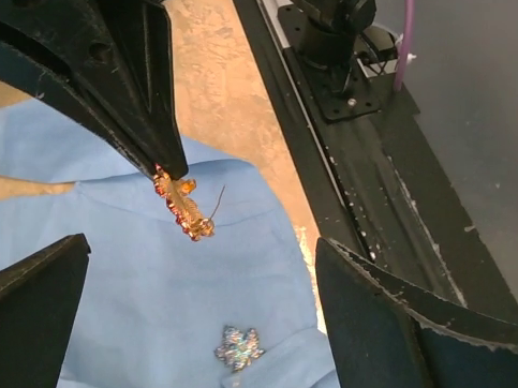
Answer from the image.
Q1. Right or left: which way would the shirt seen at 143,370 need to move to be horizontally centred in the frame?
A1. right

Q2. When the silver snowflake pin seen at 238,348 is moved to the shirt seen at 143,370, does it go right or left in the photo?
A2. left

